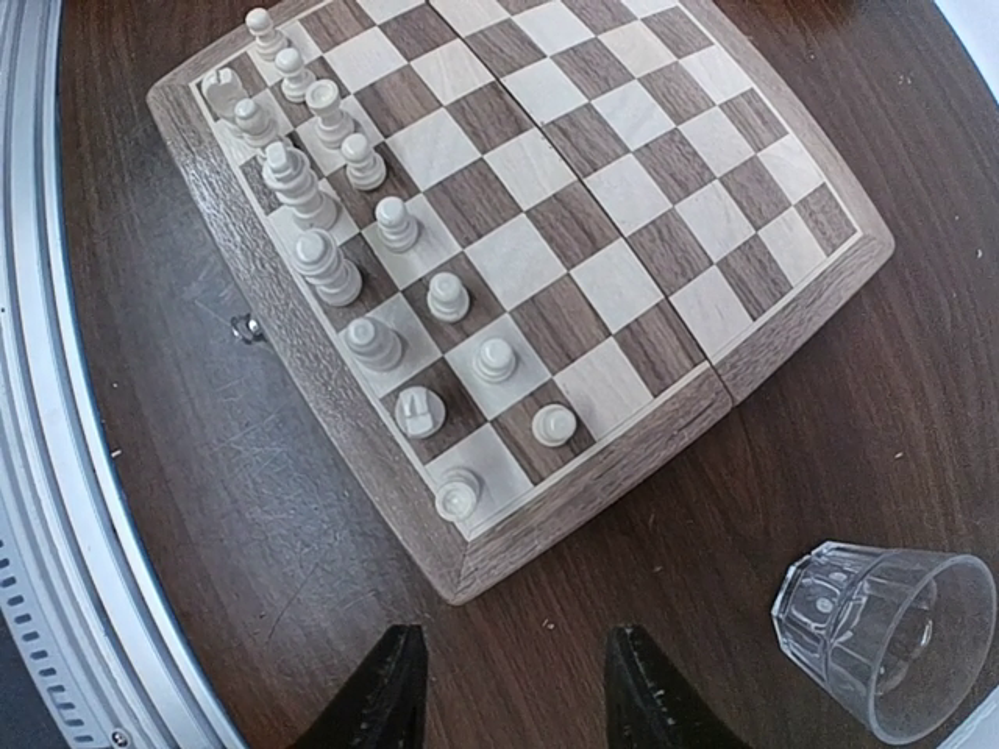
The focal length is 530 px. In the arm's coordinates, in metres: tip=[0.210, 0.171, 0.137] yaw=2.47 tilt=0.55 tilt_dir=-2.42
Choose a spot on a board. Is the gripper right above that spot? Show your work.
Board: at (647, 217)
Where the gripper would land: (487, 549)
Gap right in the image ≈ 0.070 m
Gap up in the image ≈ 0.132 m
Image right, in the arm's axes = (cos(yaw), sin(yaw)) = (cos(2.47), sin(2.47)) = (-0.783, 0.622)
Image up, in the arm's axes = (-sin(yaw), cos(yaw)) = (-0.622, -0.783)
Move = gap right * image right + gap up * image up = 0.070 * (-0.783, 0.622) + 0.132 * (-0.622, -0.783) = (-0.137, -0.060) m
Target = tip + move = (0.210, 0.171) + (-0.137, -0.060) = (0.073, 0.111) m
Distance to move = sqrt((-0.137)^2 + (-0.060)^2) = 0.150 m
Lined up (within 0.02 m)? 0.150 >= 0.02, so no
